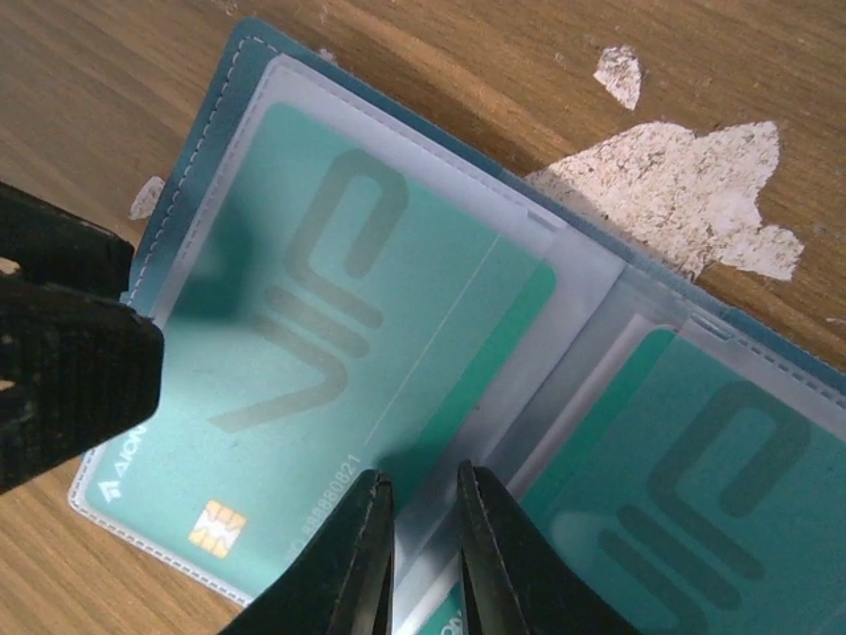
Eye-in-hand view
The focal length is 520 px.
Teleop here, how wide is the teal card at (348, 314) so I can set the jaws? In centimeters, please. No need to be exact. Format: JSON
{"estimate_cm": 6}

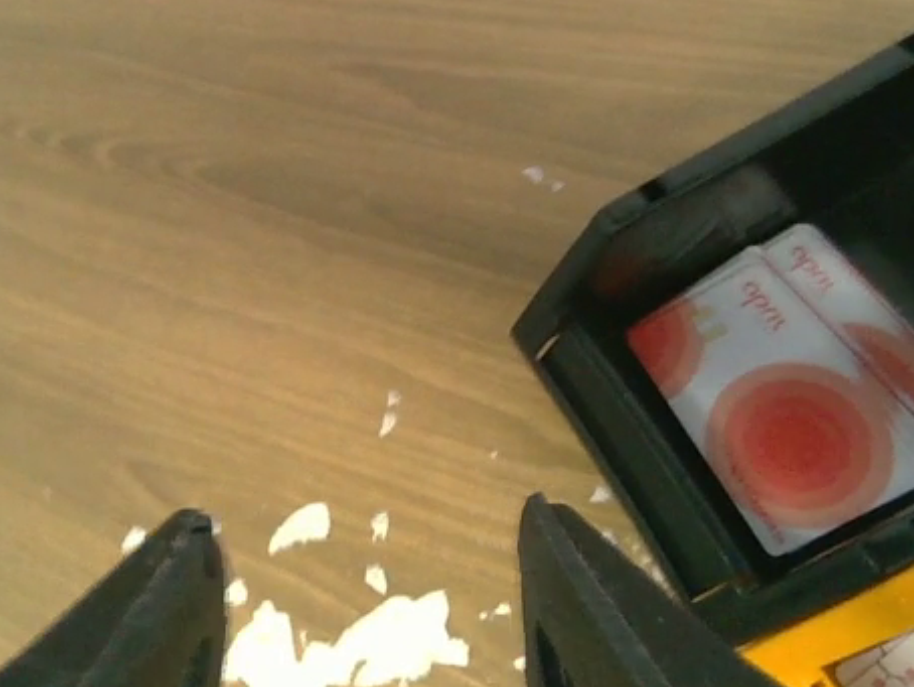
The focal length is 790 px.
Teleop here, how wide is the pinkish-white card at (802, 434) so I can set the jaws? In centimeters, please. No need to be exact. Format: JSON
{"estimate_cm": 6}

